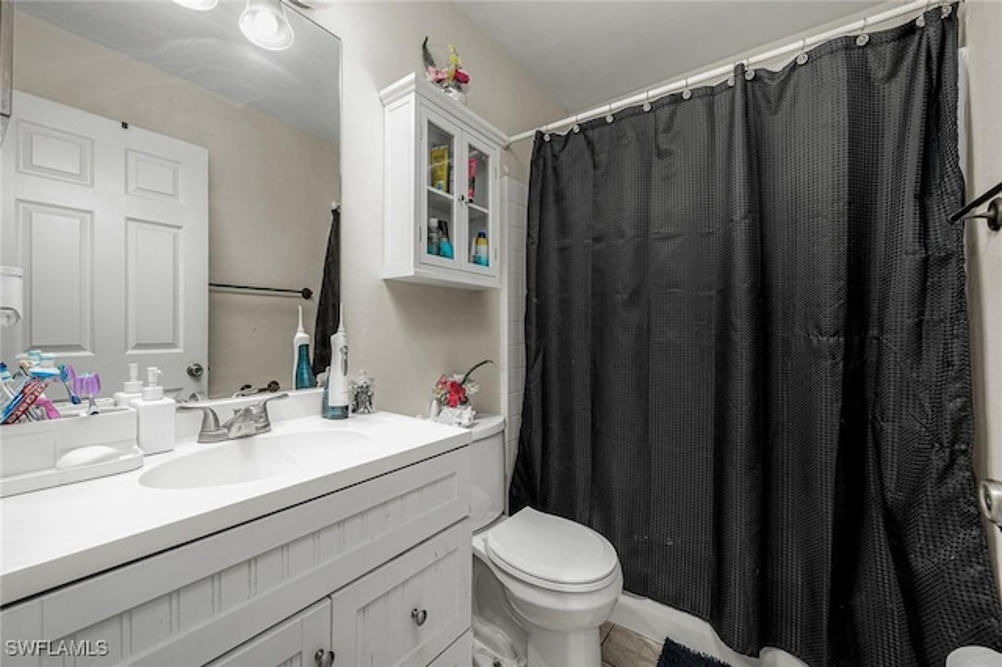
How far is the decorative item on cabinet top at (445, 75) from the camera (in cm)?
141.1
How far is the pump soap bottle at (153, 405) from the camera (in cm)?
80.4
